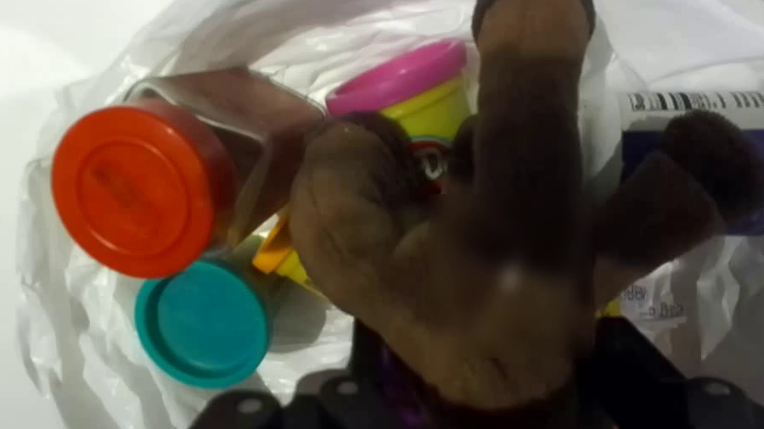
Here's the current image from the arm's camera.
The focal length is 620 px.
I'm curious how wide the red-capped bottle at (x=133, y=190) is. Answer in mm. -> Best guess: 53 mm.
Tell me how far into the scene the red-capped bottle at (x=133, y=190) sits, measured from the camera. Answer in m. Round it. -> The depth is 0.15 m.
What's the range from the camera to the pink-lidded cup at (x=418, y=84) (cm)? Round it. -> That's 19 cm.
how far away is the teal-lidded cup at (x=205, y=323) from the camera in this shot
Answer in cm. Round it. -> The camera is 22 cm from the teal-lidded cup at (x=205, y=323).
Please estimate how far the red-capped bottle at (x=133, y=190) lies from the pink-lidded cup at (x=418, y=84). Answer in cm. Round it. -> Somewhere around 9 cm.
